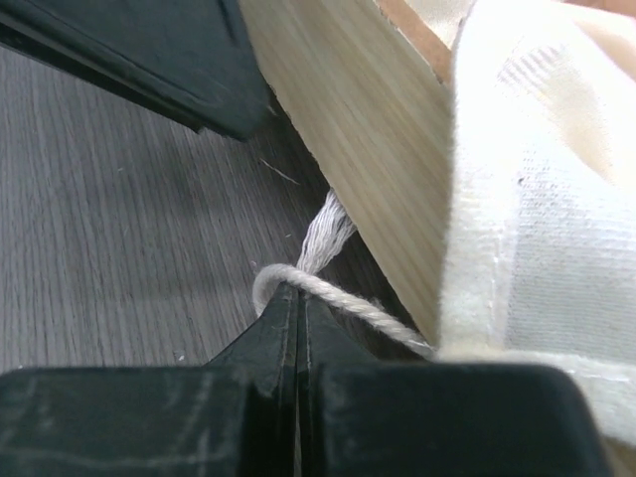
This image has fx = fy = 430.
**Of the spot at [87, 174] and the spot at [576, 300], which sits deeper in the scene?**
spot at [87, 174]

**Of the spot at [213, 175] and the spot at [590, 372], which sits deeper in the scene?**
spot at [213, 175]

**Of the spot at [268, 83] and the spot at [262, 260], which sits deeper in the scene?**
spot at [262, 260]

